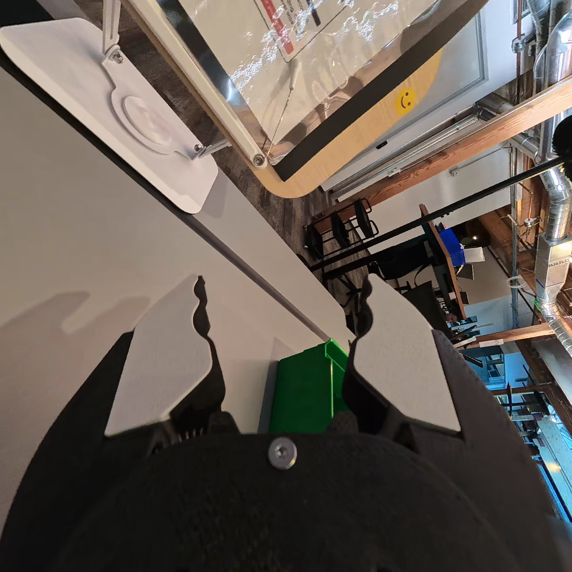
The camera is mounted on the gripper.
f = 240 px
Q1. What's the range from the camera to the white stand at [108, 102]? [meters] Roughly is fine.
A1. 0.29 m

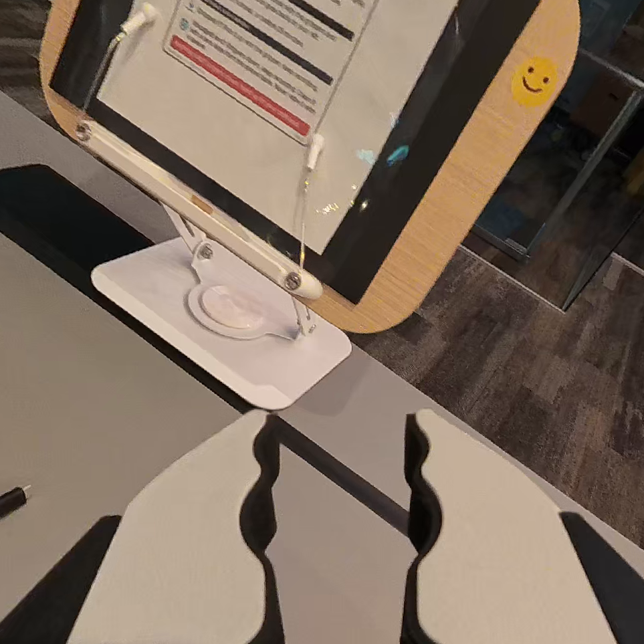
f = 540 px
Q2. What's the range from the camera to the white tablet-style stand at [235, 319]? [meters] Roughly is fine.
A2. 0.54 m

